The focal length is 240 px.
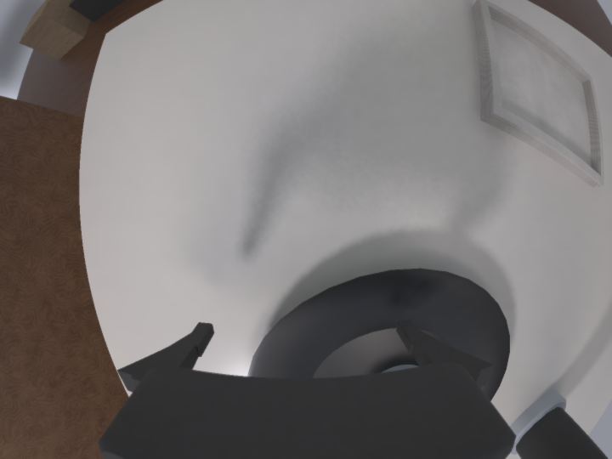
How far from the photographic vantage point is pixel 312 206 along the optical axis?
0.133m

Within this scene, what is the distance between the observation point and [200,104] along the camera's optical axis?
0.440ft

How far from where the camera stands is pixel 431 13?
0.361 ft

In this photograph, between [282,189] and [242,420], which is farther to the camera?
[282,189]

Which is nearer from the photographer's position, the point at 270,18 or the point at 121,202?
the point at 270,18

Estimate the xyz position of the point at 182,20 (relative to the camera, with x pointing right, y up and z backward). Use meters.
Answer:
(-0.102, 0.172, -0.129)

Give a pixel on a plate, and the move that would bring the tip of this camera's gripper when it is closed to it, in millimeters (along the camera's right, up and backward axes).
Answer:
(368, 322), offset (36, -1, -13)

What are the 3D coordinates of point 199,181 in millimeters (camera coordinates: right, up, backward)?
(-66, 30, -139)

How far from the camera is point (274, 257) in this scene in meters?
0.138

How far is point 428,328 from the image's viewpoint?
0.127 metres

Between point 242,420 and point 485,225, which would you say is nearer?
point 242,420

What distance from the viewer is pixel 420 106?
120 millimetres

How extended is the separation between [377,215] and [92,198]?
226 mm

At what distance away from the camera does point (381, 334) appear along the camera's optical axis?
5.17 inches

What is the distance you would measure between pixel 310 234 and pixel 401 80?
109mm

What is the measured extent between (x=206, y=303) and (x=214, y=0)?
0.775 feet

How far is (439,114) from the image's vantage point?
12.0 centimetres

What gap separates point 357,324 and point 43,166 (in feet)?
1.725
